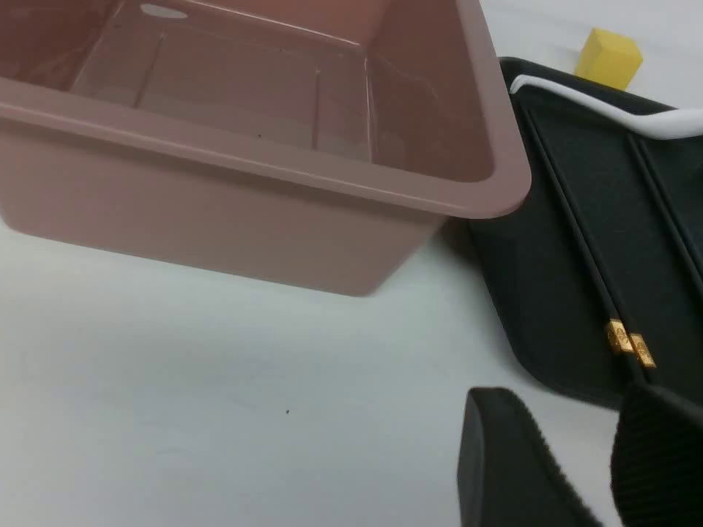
Operator: Tell me the distance between the camera and the point at (227, 227). [inches]
Robot: About 9.9 in
Operator: Tell me the distance between the camera and the point at (634, 298). [inches]
Robot: About 14.0 in
Operator: Tell me the distance between the camera and the point at (4, 486). [inches]
Robot: About 7.9 in
Operator: Tell me the distance between the camera and the point at (629, 466). [inches]
Robot: About 4.4 in
Operator: Tell me the distance between the camera and the point at (75, 474). [inches]
Robot: About 8.2 in
Operator: Tell me the distance between the camera and the point at (370, 277). [inches]
Robot: About 11.1 in
Operator: Estimate the distance from the camera to the point at (416, 297). [inches]
Robot: About 12.3 in
